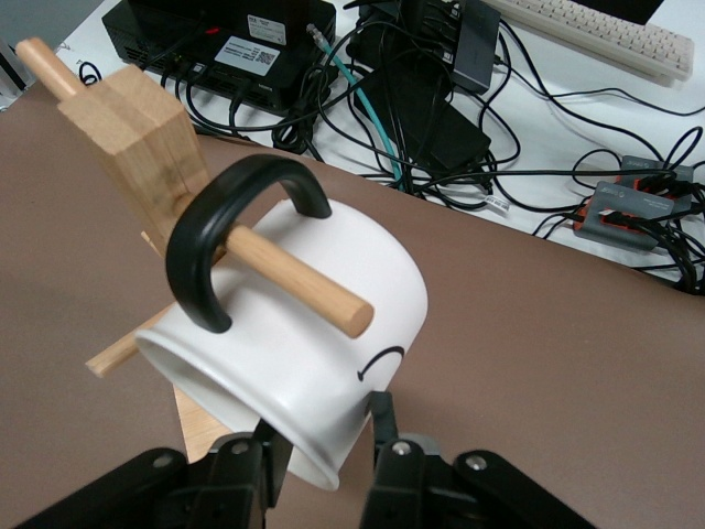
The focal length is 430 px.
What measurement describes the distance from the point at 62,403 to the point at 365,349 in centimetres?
38.5

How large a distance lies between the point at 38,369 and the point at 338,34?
58.5 cm

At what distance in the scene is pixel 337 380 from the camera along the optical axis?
0.14 meters

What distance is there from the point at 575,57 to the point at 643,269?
0.38 m

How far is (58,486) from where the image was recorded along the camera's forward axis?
36.7 centimetres

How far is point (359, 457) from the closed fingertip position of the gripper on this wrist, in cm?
26.2

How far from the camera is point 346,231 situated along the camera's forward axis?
0.16 m

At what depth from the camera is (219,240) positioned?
11.6cm

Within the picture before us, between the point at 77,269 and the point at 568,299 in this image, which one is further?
the point at 568,299

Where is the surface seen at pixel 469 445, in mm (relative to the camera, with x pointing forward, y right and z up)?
(412, 110, -171)

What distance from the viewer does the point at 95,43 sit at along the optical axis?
597 mm

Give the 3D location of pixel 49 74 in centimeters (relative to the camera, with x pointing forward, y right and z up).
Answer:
(13.8, -10.0, 6.3)

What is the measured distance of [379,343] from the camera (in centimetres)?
15.1

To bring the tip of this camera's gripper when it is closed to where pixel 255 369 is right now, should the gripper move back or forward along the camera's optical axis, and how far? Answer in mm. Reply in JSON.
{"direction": "back", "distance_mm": 34}

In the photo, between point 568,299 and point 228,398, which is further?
point 568,299

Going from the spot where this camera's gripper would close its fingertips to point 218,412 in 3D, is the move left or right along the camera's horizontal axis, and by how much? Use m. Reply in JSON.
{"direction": "left", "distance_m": 0.054}

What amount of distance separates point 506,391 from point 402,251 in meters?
0.33

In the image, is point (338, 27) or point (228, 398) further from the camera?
point (338, 27)

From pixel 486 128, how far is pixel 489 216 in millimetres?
146

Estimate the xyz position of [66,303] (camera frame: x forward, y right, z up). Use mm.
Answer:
(436, -298, -35)

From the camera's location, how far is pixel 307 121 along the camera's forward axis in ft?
1.78

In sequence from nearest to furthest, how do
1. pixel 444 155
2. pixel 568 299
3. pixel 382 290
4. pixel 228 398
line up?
pixel 382 290, pixel 228 398, pixel 568 299, pixel 444 155

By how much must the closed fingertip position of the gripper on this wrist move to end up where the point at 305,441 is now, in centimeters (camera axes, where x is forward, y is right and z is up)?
(-3.3, -0.5, 0.9)

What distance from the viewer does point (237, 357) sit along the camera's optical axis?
13.0cm

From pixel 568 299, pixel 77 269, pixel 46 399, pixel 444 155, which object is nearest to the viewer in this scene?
pixel 46 399

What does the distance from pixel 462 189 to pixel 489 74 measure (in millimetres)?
197

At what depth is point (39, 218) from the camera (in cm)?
47.4
